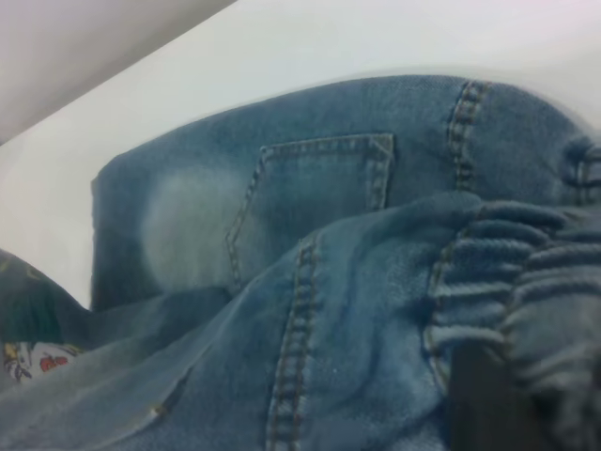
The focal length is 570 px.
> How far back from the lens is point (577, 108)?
around 25 centimetres
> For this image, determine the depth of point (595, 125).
around 24 centimetres
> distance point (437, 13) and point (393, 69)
around 4 centimetres
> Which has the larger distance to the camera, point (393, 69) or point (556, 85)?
point (393, 69)
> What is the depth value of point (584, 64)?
around 25 centimetres
